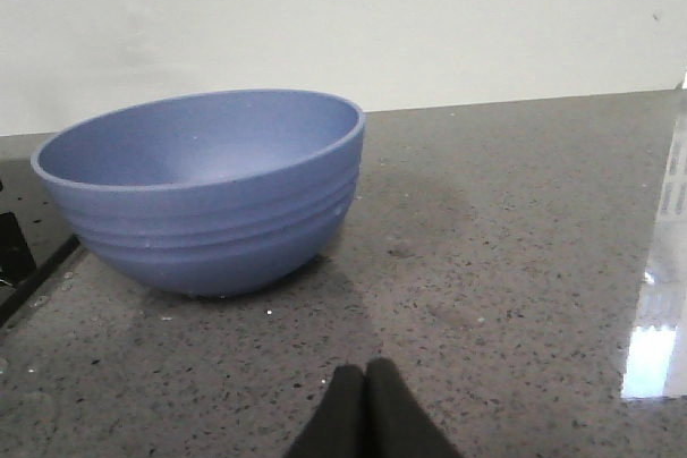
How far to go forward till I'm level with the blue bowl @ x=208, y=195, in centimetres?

9.7 cm

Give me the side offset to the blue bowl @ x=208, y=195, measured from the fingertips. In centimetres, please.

left: 5.6 cm

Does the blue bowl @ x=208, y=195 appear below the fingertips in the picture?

no

